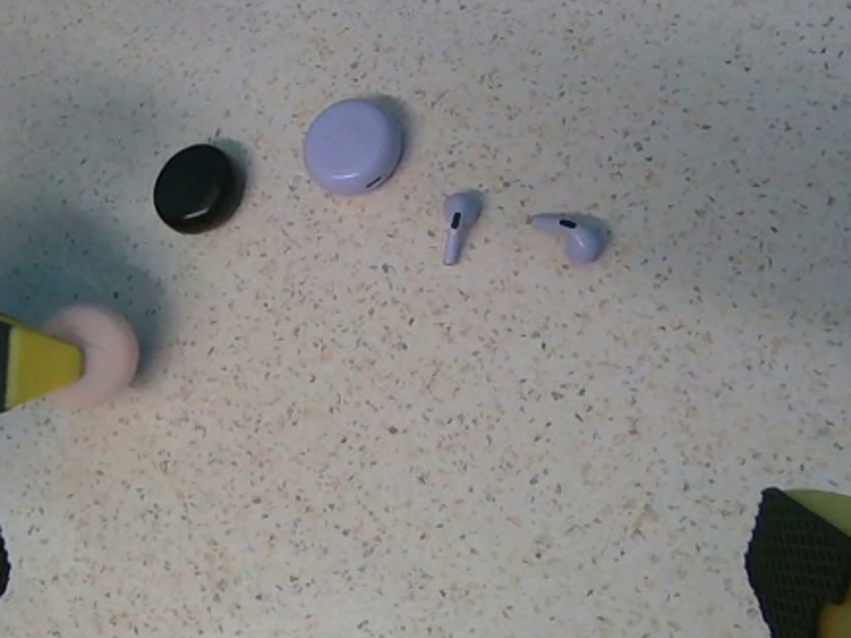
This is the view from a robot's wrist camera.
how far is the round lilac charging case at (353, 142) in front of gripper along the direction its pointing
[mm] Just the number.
284

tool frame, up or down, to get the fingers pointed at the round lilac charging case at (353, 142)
down

